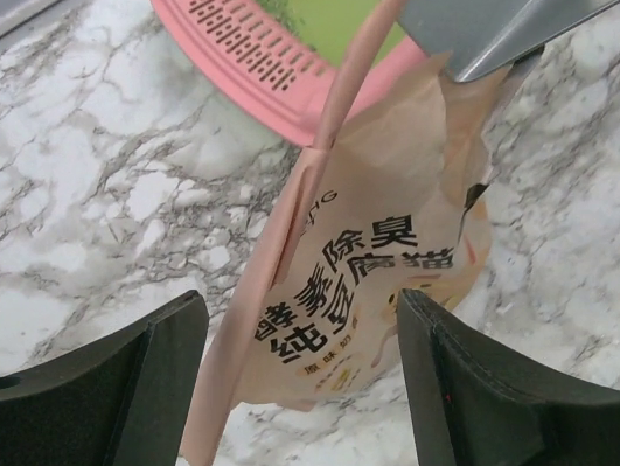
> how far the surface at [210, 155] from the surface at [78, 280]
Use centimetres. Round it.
18
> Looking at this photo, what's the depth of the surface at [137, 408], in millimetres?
91
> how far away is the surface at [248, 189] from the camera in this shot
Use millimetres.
449
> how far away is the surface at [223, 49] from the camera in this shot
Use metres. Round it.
0.38
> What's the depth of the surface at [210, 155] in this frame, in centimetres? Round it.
46
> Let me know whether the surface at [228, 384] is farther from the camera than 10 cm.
yes
